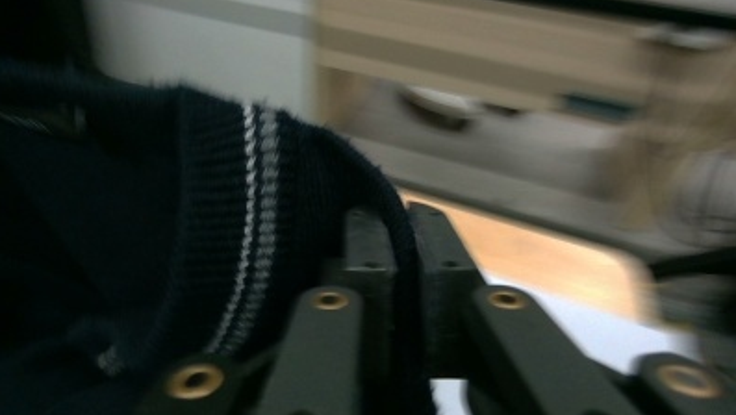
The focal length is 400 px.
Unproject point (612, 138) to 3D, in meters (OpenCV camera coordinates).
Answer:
(1.038, -0.295, 1.729)

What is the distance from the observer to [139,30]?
59.69 inches

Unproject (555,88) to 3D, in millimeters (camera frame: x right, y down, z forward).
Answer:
(557, -356, 1210)

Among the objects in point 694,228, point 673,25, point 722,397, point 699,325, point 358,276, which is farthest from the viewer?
point 694,228

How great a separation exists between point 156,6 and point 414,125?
110.5 cm

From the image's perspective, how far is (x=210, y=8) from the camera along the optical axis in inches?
54.18

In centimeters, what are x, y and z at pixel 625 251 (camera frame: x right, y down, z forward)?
(81.8, 13.9, 129.4)

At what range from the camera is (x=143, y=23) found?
4.897ft

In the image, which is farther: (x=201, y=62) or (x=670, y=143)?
(x=201, y=62)

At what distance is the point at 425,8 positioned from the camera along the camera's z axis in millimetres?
1205

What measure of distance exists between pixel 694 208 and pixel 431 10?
1073 mm

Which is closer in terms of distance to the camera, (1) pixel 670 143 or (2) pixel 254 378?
(2) pixel 254 378

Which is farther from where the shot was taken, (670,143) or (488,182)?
(488,182)

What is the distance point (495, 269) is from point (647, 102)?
3.618 ft

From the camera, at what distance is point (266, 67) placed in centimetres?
144.7

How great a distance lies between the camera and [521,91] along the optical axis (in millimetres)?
1250

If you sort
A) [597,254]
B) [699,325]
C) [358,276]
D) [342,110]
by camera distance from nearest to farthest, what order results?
1. [358,276]
2. [597,254]
3. [699,325]
4. [342,110]

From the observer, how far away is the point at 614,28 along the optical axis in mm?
1073

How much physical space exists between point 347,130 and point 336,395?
1.710 metres

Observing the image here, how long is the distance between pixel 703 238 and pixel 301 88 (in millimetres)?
1450

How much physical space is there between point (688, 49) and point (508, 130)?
0.826 meters

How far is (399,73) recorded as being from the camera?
1.345 metres

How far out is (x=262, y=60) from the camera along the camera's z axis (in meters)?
1.435
